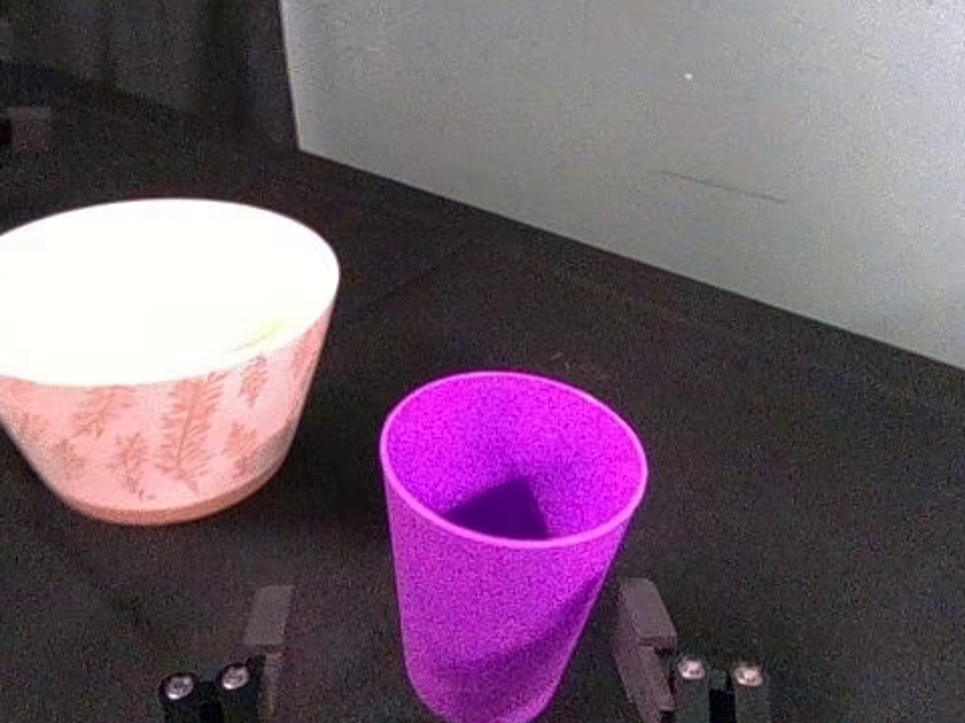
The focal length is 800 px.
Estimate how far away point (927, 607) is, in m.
0.267
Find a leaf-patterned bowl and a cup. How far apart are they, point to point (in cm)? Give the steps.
Leaf-patterned bowl: pixel (140, 341), depth ≈ 33.9 cm
Cup: pixel (514, 478), depth ≈ 22.9 cm
Gap in the image plane ≈ 14.8 cm
Depth gap = 33.9 - 22.9 = 11.0 cm
Straight-line distance = sqrt(gap in the image plane^2 + depth gap^2) = sqrt(14.8^2 + 11.0^2) = 18.4 cm
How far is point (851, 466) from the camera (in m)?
0.323
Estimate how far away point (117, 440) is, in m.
0.238
